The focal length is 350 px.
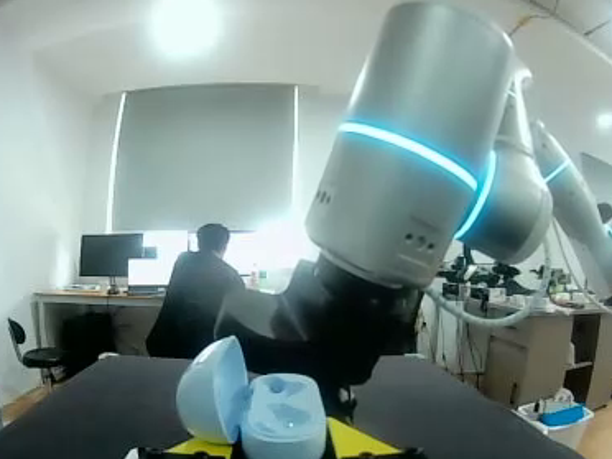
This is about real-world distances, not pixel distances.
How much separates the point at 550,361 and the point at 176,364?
5.794ft

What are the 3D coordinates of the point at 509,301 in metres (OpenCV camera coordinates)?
(1.164, 0.359, 1.699)

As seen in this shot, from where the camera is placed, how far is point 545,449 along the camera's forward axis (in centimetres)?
26.0

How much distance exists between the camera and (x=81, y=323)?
218.7 centimetres

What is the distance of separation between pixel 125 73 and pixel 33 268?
1709 millimetres

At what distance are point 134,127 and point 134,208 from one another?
2.435 ft

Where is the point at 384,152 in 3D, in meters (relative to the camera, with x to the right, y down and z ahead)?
(0.042, -0.043, 0.182)

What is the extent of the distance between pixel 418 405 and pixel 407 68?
43.3cm

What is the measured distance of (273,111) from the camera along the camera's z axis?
2.873m

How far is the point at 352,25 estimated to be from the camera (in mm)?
2075

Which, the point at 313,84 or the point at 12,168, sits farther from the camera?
the point at 313,84

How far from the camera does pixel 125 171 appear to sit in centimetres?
266.8

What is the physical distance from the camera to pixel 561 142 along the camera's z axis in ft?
9.437

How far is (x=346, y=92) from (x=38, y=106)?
2.540 meters

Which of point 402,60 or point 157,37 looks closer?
point 402,60

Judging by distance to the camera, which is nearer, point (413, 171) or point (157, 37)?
point (413, 171)

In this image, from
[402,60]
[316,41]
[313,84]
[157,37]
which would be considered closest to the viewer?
[402,60]

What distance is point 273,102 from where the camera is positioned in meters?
2.879

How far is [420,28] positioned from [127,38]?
2.540 meters

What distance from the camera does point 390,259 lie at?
0.620ft

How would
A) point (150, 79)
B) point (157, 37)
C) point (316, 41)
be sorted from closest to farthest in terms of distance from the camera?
point (157, 37) < point (316, 41) < point (150, 79)

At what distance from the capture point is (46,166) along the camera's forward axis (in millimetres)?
2037

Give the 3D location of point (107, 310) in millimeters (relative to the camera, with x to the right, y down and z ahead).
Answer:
(-1622, 609, 2444)
